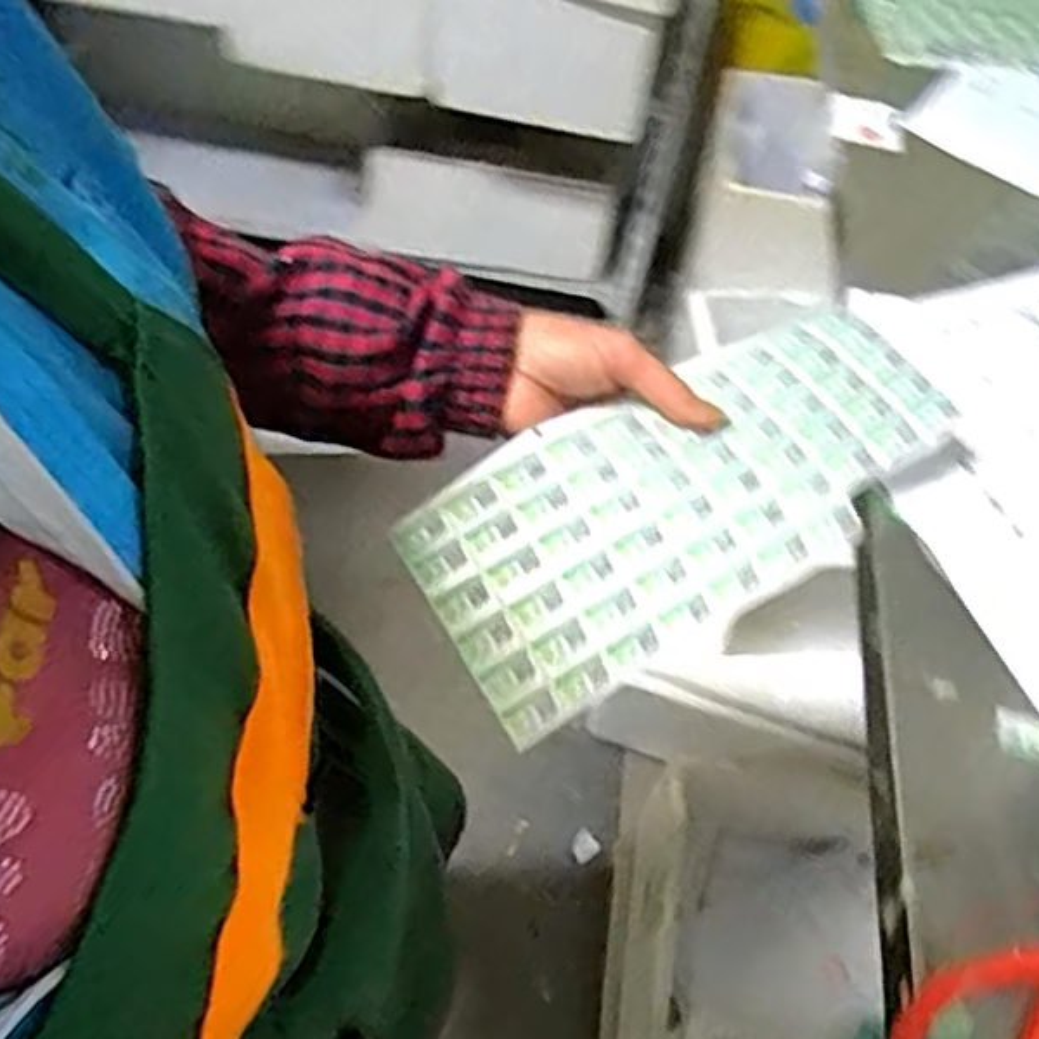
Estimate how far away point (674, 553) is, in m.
0.48
